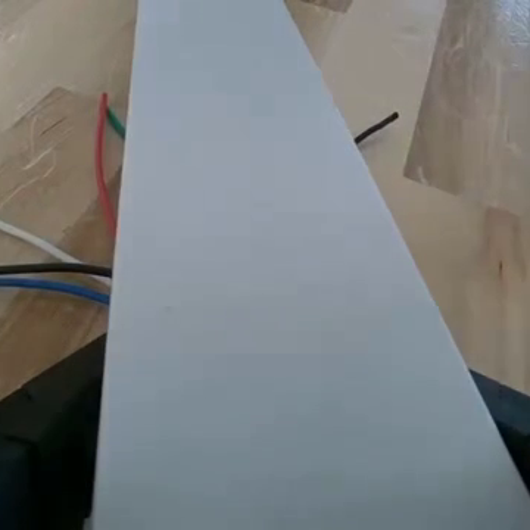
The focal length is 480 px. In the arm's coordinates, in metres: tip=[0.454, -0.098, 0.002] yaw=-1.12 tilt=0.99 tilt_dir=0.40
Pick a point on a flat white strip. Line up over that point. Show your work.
Flat white strip: pixel (264, 295)
Going straight down, the gripper lands at: (251, 349)
Error right in the image ≈ -0.003 m
Error up in the image ≈ -0.007 m, ignoring height (the point only appears above the landing spot because of the viewpoint)
Image right, in the arm's axes = (cos(yaw), sin(yaw)) = (cos(-1.12), sin(-1.12)) = (0.436, -0.900)
Image up, in the arm's axes = (-sin(yaw), cos(yaw)) = (0.900, 0.436)
Move = error right × image right + error up × image up = -0.003 × (0.436, -0.900) + (-0.007) × (0.900, 0.436) = (-0.008, 0.000) m
Goal = tip + move = (0.454, -0.098) + (-0.008, 0.000) = (0.446, -0.098) m
Distance to move = √((-0.008)² + 0.000²) = 0.008 m
Already lined up (within 0.02 m)? 0.008 < 0.02, so yes
